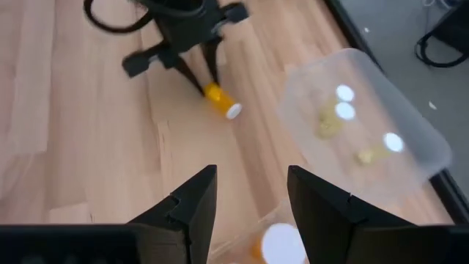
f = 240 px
What is the fingertip distance to the white cap near 235,109? (in cm)
Answer: 25.6 centimeters
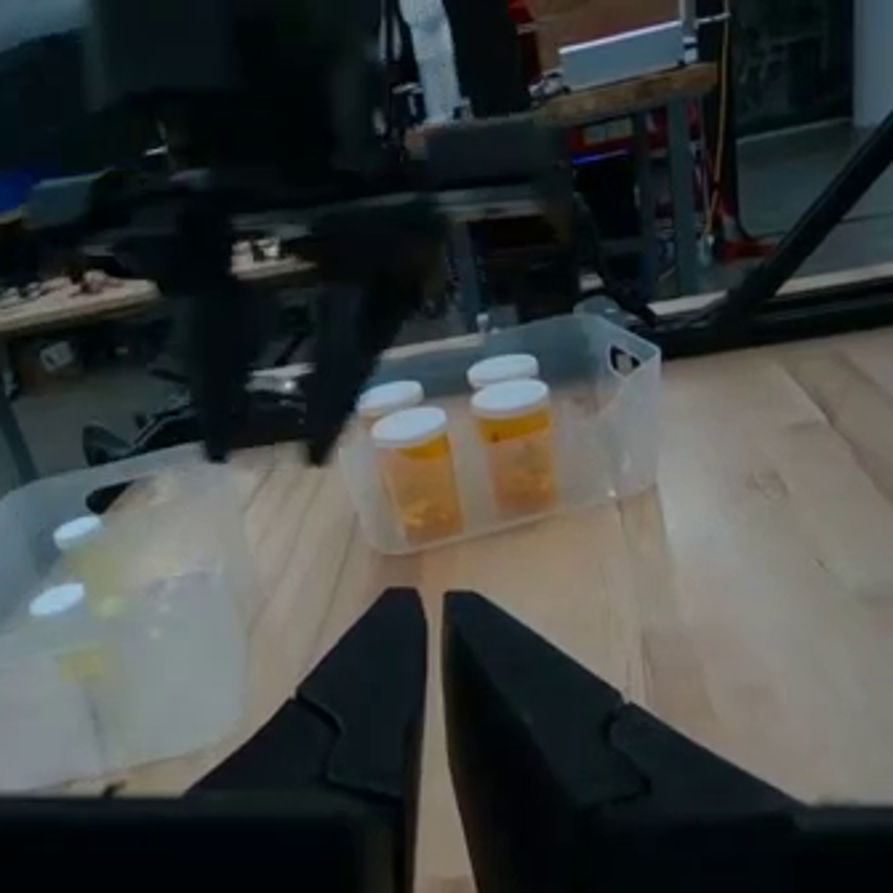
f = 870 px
What is the fingertip distance to the bottle near 510,403? (in cm)
Answer: 41.0 centimeters
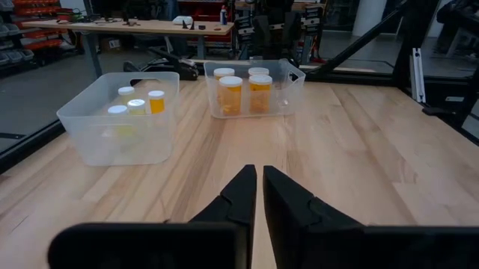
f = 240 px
What is the fingertip distance to the bottle near 155,94? (in cm)
Answer: 35.6 centimeters
